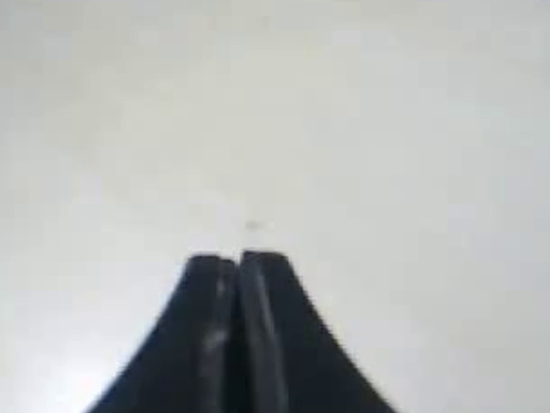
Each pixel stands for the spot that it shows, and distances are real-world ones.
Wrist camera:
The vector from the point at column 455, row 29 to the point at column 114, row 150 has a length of 20.6cm.
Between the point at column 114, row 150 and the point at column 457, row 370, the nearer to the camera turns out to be the point at column 457, row 370.
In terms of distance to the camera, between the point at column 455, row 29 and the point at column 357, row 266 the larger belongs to the point at column 455, row 29.
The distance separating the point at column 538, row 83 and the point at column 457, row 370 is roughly 15.5cm.
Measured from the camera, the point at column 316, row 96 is 48.6cm away.
